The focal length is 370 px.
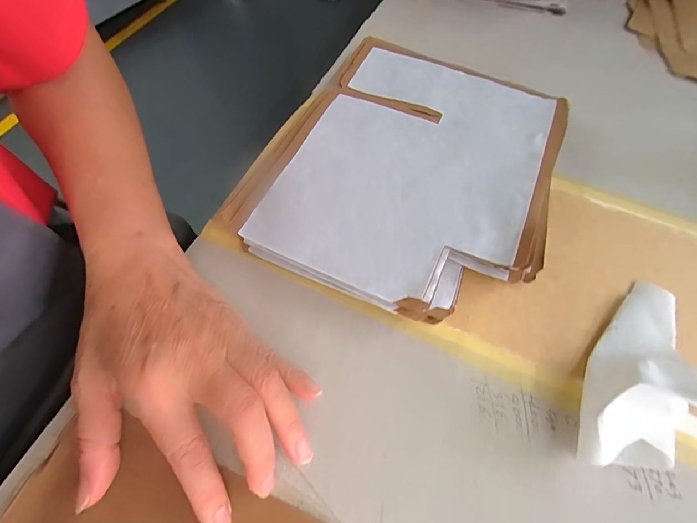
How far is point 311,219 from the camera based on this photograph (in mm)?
262

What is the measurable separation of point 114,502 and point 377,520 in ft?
0.468

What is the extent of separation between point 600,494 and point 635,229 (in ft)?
0.646

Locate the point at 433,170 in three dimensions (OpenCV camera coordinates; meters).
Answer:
(0.067, -0.072, 0.289)

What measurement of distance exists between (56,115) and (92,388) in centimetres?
18.7

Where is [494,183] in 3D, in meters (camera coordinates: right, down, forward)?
(0.111, -0.060, 0.279)

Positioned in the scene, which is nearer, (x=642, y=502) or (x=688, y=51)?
(x=642, y=502)

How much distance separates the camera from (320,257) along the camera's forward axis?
24.7 centimetres

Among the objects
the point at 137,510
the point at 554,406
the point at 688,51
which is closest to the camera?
the point at 137,510

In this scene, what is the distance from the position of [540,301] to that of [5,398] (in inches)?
14.71

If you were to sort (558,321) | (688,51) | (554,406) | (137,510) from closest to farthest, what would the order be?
(137,510) → (554,406) → (558,321) → (688,51)

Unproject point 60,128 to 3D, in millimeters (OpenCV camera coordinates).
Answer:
(-196, -91, 249)

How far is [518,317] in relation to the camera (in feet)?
0.845

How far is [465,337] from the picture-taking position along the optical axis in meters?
0.248

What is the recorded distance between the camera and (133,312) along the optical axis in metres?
0.203

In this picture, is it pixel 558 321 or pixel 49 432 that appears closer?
pixel 49 432

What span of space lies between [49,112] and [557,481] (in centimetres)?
39.9

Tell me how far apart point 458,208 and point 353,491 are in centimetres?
19.8

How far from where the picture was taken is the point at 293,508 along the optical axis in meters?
0.202

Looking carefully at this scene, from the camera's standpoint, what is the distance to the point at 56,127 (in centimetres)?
25.0

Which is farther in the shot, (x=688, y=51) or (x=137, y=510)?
(x=688, y=51)

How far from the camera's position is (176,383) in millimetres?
189

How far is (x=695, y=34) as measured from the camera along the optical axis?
39.6 centimetres
